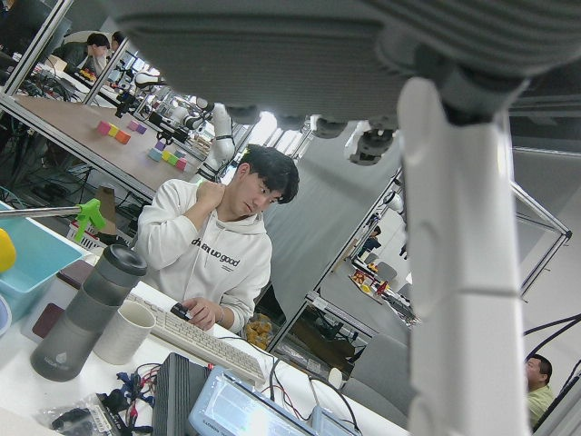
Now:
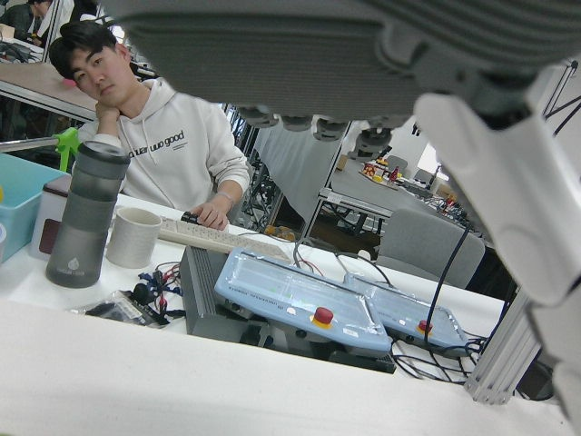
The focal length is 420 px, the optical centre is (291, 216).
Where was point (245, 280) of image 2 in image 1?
[219, 411]
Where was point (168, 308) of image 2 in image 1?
[137, 422]
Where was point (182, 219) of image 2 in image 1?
[172, 310]
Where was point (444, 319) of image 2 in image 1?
out of view
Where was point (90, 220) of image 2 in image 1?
[91, 319]
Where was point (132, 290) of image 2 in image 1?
[107, 393]
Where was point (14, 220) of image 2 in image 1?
[20, 302]
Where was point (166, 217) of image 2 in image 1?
[158, 306]
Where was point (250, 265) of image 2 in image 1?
[227, 392]
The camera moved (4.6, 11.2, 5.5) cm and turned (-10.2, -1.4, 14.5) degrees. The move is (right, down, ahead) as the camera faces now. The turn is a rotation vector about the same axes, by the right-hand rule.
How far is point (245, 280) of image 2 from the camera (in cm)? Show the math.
Same point in image 1: (219, 411)
Lens distortion: small
Without the rotation = (219, 411) rotated by (10.2, 1.4, -14.5) degrees = (272, 336)
Disparity in y = 336 - 280 = 56 px
Pixels from centre = 336 - 216 = 120 px
Depth = (focal length * move down - pixels from centre * move ahead) / disparity = (420 * 11.2 - 120 * 5.5) / 56 = (4704 - 660) / 56 = 4044 / 56 = 72.2 cm
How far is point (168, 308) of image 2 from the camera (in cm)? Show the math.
Same point in image 1: (137, 422)
Lens distortion: small
Without the rotation = (137, 422) rotated by (10.2, 1.4, -14.5) degrees = (202, 363)
Disparity in y = 363 - 308 = 55 px
Pixels from centre = 363 - 216 = 147 px
Depth = (focal length * move down - pixels from centre * move ahead) / disparity = (420 * 11.2 - 147 * 5.5) / 55 = (4704 - 808.5) / 55 = 3895.5 / 55 = 70.8 cm
